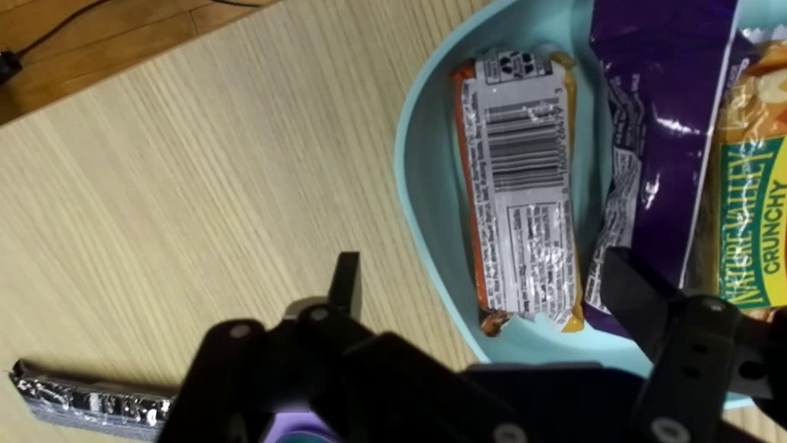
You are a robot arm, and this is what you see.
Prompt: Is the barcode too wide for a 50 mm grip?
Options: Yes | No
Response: No

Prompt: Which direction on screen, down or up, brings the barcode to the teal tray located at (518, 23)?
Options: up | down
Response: up

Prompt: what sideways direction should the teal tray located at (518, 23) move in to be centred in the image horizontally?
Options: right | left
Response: left

